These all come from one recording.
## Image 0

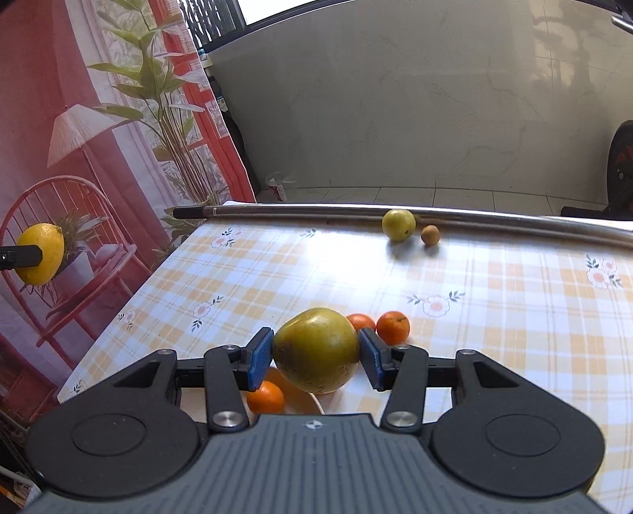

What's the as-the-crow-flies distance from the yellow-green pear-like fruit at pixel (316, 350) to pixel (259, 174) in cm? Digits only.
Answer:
183.4
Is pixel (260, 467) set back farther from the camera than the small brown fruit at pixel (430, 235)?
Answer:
No
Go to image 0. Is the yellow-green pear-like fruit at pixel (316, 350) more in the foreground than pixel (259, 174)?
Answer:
Yes
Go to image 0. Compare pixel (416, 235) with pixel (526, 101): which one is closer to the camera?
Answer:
pixel (416, 235)
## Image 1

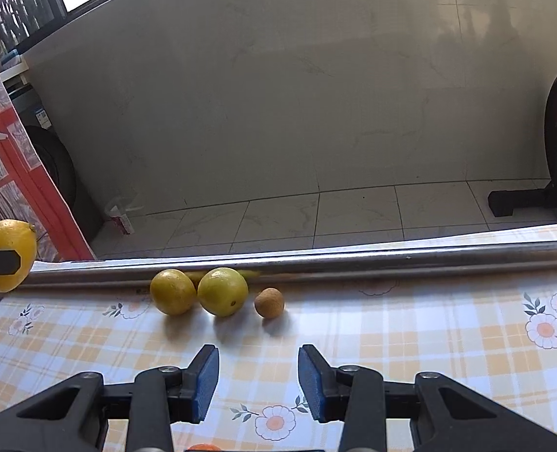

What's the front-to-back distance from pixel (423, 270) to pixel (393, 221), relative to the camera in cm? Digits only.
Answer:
87.7
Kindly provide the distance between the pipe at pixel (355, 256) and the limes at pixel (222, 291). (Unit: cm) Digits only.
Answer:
12.8
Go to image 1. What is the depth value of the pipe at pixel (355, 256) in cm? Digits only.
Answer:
33.8
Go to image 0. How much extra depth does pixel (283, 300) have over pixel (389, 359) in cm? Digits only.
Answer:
28.7
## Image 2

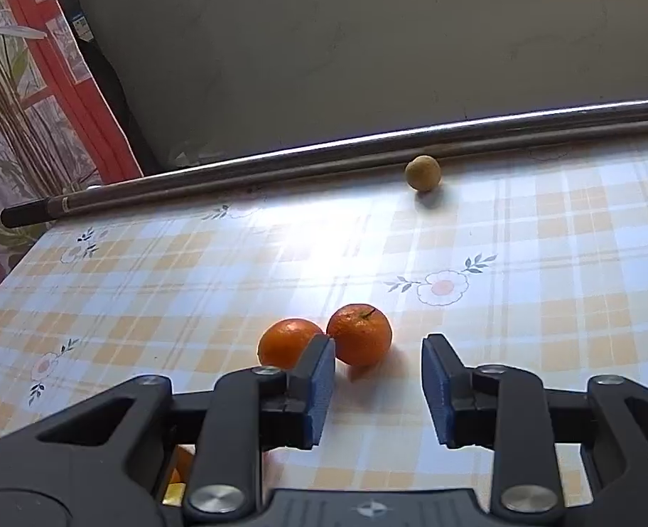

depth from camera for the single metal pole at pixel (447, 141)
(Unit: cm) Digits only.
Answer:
41.2
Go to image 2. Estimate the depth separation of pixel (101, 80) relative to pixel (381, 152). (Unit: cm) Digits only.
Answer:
106.9
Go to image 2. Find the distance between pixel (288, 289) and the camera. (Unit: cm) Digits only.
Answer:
36.6
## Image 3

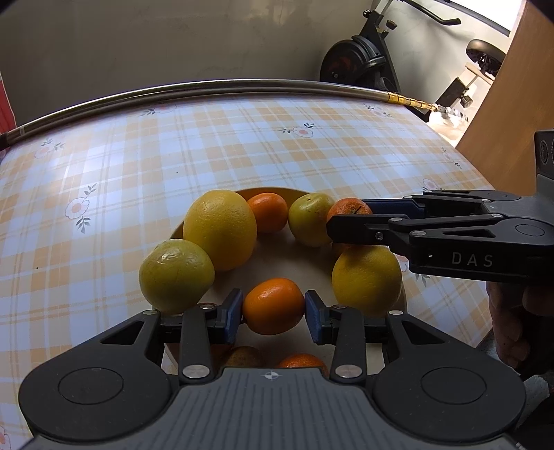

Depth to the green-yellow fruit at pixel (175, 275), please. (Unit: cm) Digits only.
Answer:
13.5
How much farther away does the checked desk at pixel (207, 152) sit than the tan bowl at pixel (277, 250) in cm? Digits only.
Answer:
7.7
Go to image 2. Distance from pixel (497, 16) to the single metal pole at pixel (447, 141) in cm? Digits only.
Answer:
101.4
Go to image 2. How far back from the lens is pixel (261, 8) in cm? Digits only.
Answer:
137.1
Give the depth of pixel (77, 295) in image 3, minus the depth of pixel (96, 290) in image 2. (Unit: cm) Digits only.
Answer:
-28.9
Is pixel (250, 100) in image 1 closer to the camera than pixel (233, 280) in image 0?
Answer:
No
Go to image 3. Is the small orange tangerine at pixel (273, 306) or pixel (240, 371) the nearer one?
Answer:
pixel (240, 371)
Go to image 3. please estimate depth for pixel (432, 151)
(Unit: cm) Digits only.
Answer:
43.3
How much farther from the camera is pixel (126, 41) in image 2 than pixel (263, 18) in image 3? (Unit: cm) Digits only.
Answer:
52.7
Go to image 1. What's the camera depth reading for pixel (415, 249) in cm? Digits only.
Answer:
32.7
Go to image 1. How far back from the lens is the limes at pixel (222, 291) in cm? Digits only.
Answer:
32.9
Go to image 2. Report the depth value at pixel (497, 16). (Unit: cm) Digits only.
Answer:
120.5
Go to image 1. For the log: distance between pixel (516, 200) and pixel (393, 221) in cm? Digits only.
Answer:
46.4
